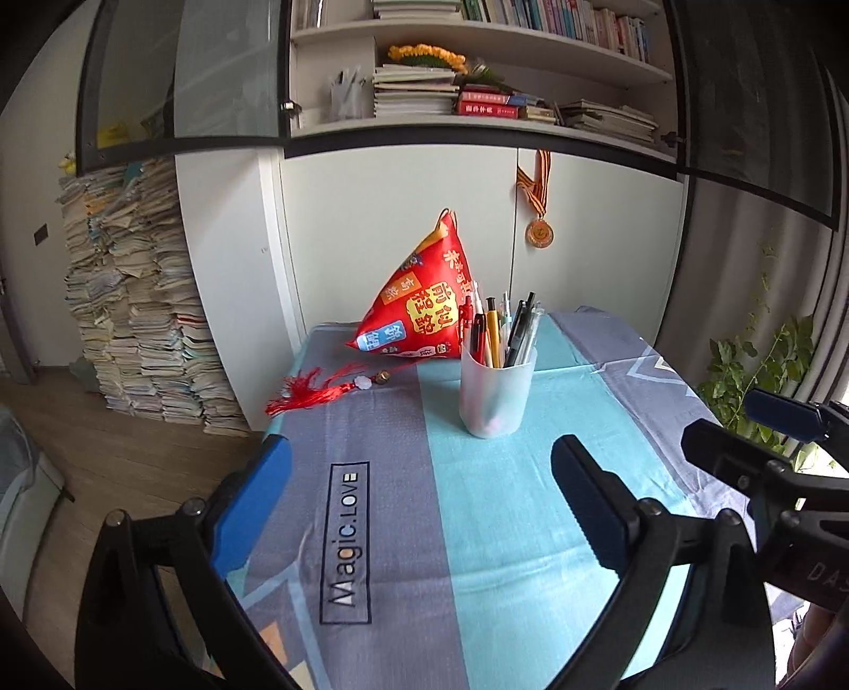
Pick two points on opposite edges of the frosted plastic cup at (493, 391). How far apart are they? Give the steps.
True size ≈ 6.8 cm
Endpoints: (460, 391), (528, 393)
Apparent size = √((528 − 460)² + (393 − 391)²) = 68 px
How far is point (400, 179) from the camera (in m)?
0.62
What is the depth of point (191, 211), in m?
0.55
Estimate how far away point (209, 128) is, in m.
0.32
